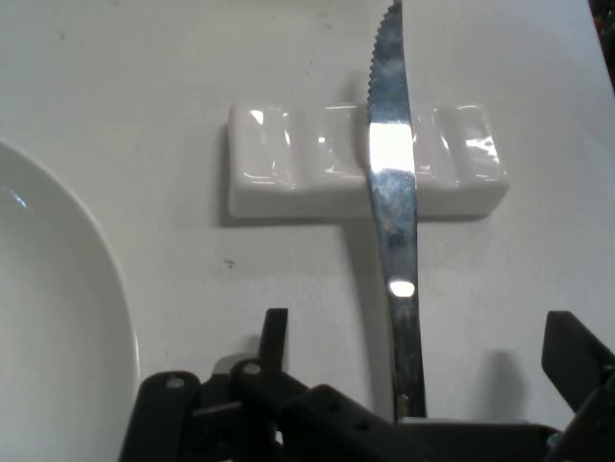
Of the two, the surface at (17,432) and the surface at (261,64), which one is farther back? The surface at (261,64), I'd say.
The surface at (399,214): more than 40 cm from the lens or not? No.
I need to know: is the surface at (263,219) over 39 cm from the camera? No.
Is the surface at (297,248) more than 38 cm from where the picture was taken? No.
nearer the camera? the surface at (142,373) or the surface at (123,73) The surface at (142,373) is in front.
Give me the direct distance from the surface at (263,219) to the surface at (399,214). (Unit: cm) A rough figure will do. That's roughly 5 cm.
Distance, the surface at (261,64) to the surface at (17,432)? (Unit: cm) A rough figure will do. I'd say 17 cm.
